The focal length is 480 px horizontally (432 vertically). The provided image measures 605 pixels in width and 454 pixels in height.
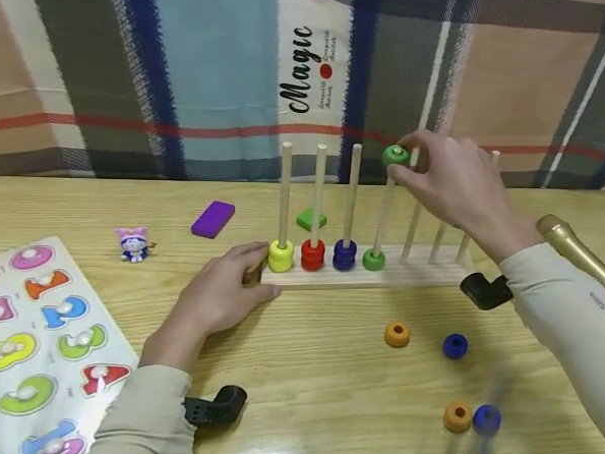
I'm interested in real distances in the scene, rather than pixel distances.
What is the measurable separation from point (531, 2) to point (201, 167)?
513 mm

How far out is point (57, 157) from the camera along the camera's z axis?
0.765m

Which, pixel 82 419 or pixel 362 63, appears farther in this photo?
pixel 362 63

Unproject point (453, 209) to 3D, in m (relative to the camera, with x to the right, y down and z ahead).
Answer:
(0.126, -0.015, 0.396)

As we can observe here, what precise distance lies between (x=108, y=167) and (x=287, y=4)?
0.372 meters

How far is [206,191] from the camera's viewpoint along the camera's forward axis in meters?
0.739

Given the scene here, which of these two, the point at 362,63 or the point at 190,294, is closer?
the point at 190,294

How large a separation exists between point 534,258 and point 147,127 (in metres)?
0.542

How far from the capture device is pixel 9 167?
0.788 meters

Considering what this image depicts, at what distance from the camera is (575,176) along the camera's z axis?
2.403ft

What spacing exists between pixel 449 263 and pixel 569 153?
30.6 cm

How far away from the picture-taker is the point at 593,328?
330 millimetres

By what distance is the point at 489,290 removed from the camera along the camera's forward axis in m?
0.417

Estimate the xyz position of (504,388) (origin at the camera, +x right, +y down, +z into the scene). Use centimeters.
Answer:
(21.6, 19.7, 50.6)

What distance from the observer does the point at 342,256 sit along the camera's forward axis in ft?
2.018

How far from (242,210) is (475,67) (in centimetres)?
38.4

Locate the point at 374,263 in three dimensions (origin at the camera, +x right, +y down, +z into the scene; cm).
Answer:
(9.1, 5.2, 61.8)

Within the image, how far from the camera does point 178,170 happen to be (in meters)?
0.762

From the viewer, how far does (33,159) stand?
775 millimetres

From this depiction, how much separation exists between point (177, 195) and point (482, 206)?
0.474 m
